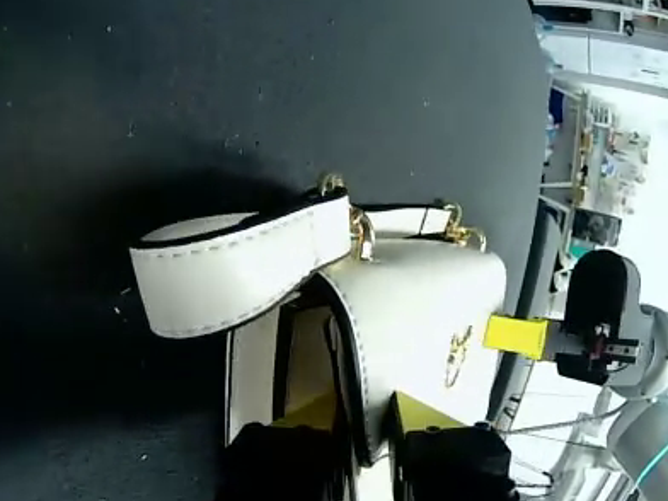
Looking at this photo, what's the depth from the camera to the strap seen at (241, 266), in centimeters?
~7.4 cm
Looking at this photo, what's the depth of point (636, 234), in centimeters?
~345.0 cm
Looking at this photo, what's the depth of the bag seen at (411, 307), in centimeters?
~12.5 cm
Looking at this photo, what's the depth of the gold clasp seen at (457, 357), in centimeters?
~17.2 cm
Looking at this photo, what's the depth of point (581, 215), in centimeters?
~366.5 cm
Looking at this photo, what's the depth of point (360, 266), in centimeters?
~11.8 cm
